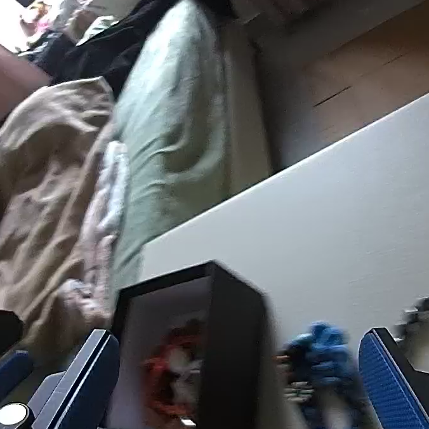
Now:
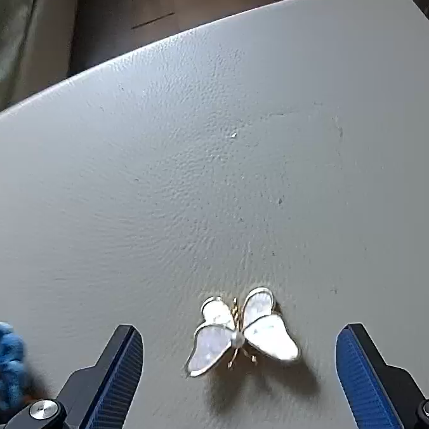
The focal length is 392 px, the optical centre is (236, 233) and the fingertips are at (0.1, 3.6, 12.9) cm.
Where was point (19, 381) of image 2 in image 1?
[350, 357]
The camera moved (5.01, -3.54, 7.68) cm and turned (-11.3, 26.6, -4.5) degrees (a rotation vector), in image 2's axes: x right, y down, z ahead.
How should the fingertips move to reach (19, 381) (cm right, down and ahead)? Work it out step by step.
Same point in image 1: (350, 357)
Lens distortion: too large to triangulate
Depth: about 14.1 cm
Right of the camera: about -9.3 cm
Down from the camera: about 6.3 cm
Offset = (right, down, depth) - fingertips = (-9.3, 6.3, 14.1) - (0.1, 3.6, 12.9) = (-9.4, 2.7, 1.2) cm
Is that point where the fingertips would close? no
